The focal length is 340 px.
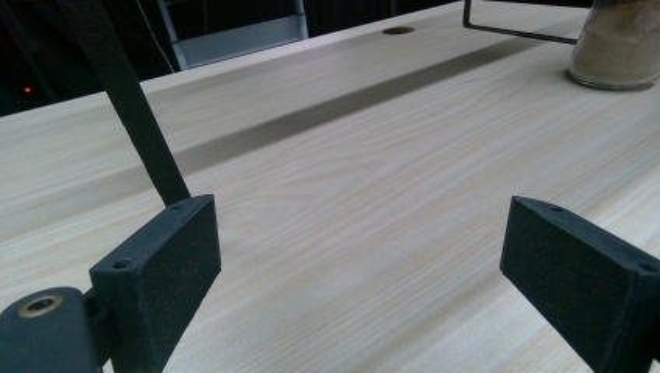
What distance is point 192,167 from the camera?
0.754ft

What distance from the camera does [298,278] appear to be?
146mm

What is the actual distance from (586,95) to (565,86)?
21mm

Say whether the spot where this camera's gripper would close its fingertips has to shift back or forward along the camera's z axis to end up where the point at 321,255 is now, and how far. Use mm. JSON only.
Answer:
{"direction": "forward", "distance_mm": 42}

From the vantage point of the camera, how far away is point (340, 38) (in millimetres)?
466

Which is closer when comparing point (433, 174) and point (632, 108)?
point (433, 174)

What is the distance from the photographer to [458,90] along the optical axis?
287 millimetres

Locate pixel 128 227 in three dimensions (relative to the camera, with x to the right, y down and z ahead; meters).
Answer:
(-0.112, 0.023, 0.186)

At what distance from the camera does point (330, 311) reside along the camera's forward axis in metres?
0.132

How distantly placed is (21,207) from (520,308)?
28.2cm

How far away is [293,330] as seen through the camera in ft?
0.416

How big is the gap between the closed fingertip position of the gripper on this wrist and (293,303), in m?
0.052

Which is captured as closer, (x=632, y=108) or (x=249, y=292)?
(x=249, y=292)

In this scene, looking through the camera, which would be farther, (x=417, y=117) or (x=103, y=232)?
(x=417, y=117)

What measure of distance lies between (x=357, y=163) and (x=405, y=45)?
25.6 cm

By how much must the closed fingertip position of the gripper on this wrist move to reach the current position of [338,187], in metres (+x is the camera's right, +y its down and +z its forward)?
(-0.005, -0.007, 0.082)

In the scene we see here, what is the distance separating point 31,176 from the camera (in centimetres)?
24.2

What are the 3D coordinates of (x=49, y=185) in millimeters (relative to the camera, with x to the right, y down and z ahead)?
(-192, -1, 229)

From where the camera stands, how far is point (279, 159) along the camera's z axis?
0.227 metres

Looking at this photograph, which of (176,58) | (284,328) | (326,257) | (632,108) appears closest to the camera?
(284,328)

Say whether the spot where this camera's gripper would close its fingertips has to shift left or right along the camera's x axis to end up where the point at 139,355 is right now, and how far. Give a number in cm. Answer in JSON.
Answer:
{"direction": "left", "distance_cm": 4.6}

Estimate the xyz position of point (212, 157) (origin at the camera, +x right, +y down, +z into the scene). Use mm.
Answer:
(-83, -20, 237)

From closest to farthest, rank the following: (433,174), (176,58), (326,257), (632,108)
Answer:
(326,257) → (433,174) → (632,108) → (176,58)

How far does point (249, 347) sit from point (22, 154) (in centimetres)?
28.0

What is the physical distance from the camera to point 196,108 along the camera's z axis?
1.026ft

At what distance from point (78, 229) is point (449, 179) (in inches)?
8.30

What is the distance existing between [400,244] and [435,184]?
5.1cm
